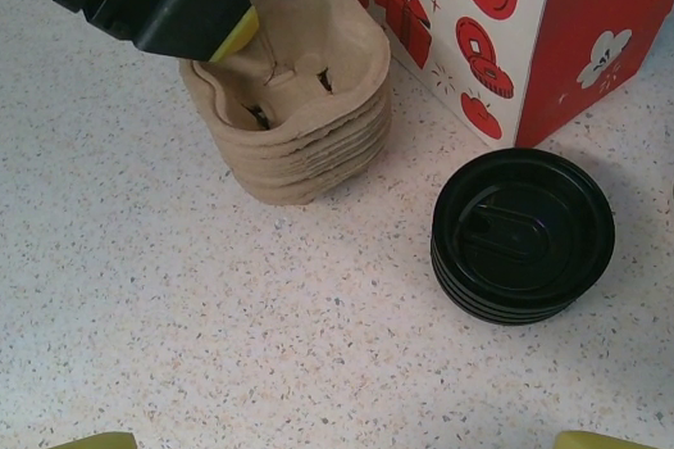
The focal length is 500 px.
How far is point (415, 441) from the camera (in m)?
0.28
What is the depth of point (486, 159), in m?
0.27
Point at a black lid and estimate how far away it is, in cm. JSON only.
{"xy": [523, 221], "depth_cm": 27.4}
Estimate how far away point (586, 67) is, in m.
0.28
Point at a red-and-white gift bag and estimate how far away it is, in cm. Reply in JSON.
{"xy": [518, 41], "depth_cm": 24.2}
